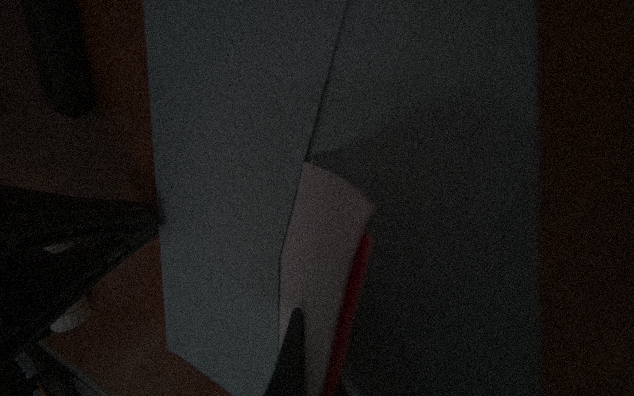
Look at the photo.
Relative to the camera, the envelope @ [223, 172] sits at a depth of 10.3 cm.
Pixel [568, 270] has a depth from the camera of 6.3 cm.
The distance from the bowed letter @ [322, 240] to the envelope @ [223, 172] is 5.4 cm.
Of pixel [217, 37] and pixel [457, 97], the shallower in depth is pixel [457, 97].
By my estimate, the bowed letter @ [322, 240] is 8.7 cm from the camera.
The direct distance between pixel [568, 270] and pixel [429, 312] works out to 4.0 cm.
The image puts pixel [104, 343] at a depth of 21.6 cm.
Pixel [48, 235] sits 9.3 cm from the camera.
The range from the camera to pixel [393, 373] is 9.4 cm.
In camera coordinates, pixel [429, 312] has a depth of 8.1 cm.
